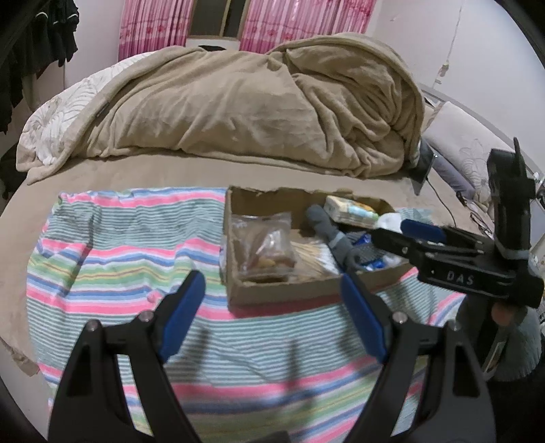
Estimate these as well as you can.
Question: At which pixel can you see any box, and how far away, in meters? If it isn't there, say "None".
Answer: column 273, row 293, 0.181m

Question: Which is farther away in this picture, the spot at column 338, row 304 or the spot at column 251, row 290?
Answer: the spot at column 338, row 304

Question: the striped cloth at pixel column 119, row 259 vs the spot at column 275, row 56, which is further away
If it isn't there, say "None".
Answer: the spot at column 275, row 56

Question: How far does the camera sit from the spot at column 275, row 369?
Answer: ~0.170m

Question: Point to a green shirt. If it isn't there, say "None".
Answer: None

